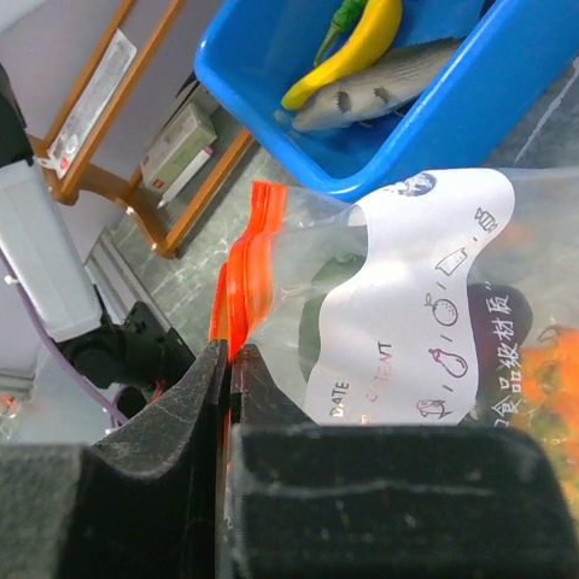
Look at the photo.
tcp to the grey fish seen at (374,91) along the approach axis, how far 34.9 cm forward.
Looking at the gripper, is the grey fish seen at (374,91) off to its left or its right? The answer is right.
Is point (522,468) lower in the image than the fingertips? Yes.
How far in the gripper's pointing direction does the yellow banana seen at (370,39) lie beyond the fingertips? 42.2 cm.
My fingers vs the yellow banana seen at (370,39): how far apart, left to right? Maybe 11.6 cm right.
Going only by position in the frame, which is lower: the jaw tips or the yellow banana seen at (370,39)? The jaw tips are lower in the frame.
